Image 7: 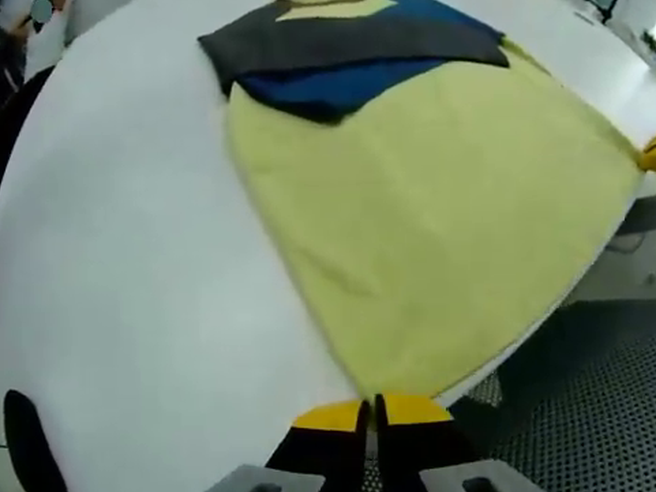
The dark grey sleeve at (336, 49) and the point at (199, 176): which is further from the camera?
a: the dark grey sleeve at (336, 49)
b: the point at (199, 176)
a

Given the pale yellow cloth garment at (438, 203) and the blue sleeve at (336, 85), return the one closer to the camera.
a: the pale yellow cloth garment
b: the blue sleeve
a

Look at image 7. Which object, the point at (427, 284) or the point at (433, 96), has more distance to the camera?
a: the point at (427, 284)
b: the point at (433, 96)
b

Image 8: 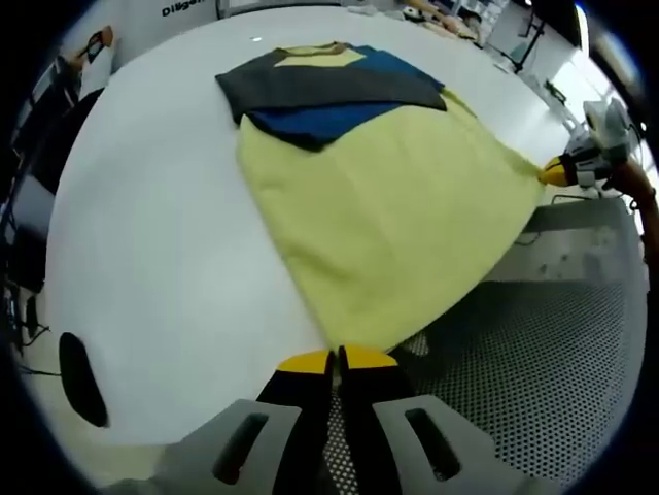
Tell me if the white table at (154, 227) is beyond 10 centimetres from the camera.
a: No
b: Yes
b

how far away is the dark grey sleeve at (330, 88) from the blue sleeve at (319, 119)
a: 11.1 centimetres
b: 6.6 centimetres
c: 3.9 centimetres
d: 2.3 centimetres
b

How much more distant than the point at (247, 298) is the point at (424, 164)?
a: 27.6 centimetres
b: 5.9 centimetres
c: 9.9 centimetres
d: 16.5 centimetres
b

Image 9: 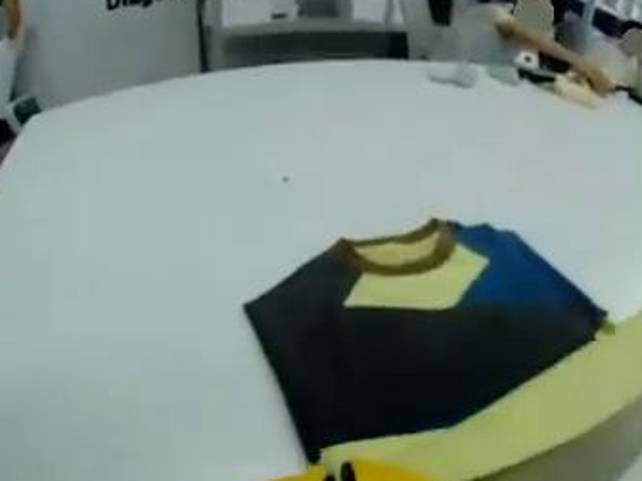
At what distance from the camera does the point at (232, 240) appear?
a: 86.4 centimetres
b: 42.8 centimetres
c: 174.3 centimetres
b

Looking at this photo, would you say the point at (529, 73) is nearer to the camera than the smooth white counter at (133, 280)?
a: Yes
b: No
b

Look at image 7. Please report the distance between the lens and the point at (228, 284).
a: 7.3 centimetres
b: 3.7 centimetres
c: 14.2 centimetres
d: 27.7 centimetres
c

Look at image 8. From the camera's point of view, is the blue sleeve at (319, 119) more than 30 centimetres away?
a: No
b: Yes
a

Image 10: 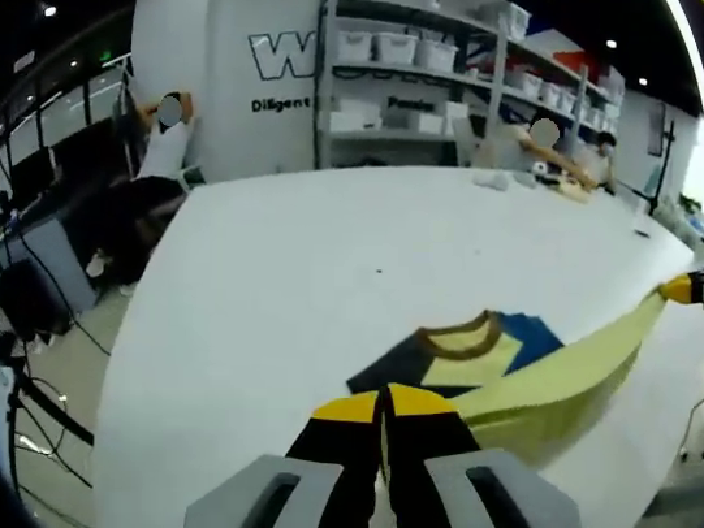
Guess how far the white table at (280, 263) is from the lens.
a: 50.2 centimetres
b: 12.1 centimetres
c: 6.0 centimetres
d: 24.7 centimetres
a

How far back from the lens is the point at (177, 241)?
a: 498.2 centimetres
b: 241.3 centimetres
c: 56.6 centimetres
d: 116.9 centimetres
c

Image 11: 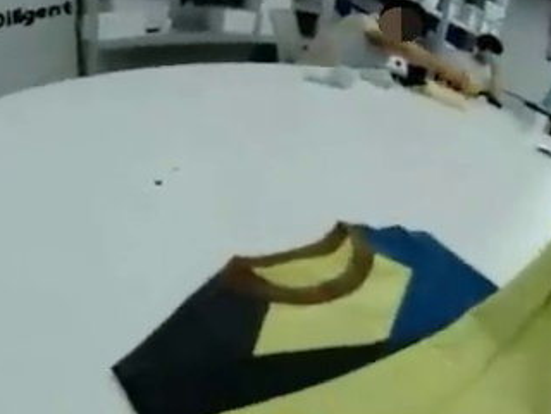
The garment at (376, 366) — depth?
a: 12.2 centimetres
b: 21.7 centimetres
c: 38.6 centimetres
b

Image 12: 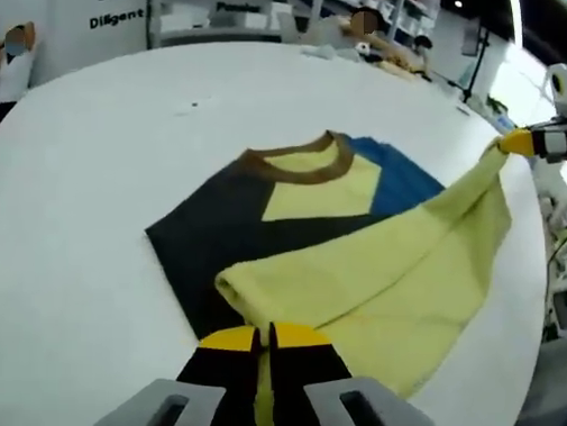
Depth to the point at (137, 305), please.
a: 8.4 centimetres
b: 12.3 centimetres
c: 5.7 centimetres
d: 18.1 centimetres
b

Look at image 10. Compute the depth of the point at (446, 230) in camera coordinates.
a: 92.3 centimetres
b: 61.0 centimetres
b

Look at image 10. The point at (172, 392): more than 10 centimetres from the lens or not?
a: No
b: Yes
b

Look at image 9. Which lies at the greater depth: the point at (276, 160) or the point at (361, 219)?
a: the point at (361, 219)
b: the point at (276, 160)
b

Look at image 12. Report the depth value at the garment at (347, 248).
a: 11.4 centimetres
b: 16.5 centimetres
b

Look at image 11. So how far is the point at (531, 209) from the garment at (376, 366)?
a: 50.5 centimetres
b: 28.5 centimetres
a

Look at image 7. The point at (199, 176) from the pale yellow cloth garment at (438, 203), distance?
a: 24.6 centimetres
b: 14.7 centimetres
b

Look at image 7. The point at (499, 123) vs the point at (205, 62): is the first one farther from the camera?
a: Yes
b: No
b

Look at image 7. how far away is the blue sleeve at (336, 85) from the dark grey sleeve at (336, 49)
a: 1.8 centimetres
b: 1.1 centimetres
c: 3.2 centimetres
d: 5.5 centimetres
d

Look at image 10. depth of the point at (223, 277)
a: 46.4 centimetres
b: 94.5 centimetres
a

